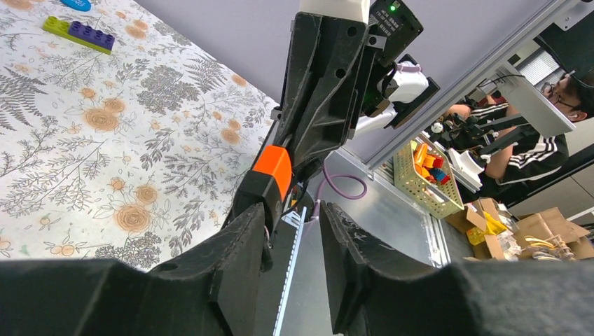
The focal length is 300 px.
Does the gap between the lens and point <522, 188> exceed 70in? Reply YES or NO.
YES
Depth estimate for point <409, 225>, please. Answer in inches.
31
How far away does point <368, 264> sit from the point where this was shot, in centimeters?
7
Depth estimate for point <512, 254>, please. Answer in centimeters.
277
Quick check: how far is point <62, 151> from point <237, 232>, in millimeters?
406
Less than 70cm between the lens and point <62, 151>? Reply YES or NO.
YES
